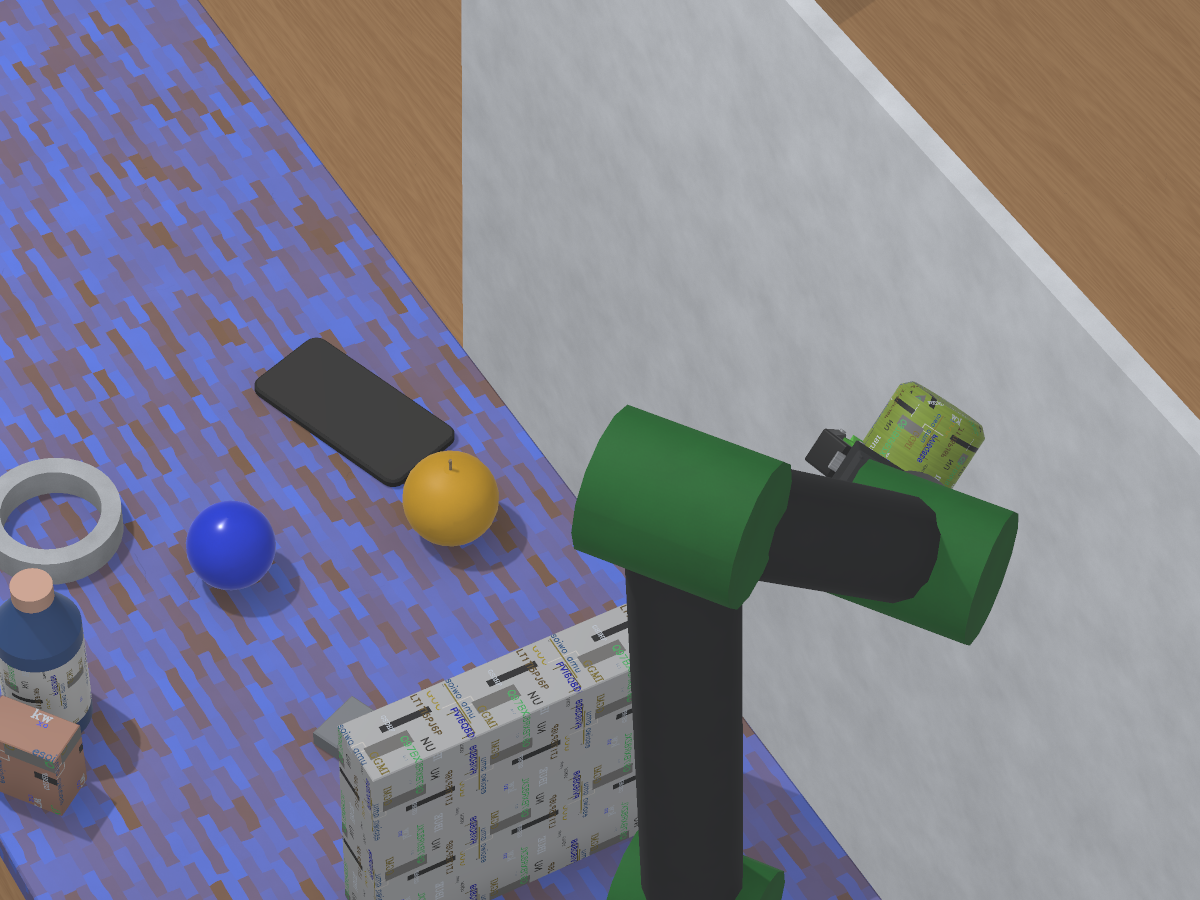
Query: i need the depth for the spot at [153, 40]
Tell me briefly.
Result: Estimated at 3.17 metres.
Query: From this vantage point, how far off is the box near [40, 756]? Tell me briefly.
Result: Roughly 2.58 metres.
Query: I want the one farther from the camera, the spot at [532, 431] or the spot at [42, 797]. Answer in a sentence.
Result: The spot at [532, 431] is deeper.
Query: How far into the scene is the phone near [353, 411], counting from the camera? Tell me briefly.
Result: Looks like 2.88 metres.
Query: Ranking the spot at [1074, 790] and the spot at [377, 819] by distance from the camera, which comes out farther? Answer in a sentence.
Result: The spot at [1074, 790] is more distant.
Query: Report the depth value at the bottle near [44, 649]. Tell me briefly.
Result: Approximately 2.59 metres.
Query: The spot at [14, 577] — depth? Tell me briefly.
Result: 2.59 metres or so.
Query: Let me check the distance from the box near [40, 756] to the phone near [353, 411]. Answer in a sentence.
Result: I'd say 0.43 metres.
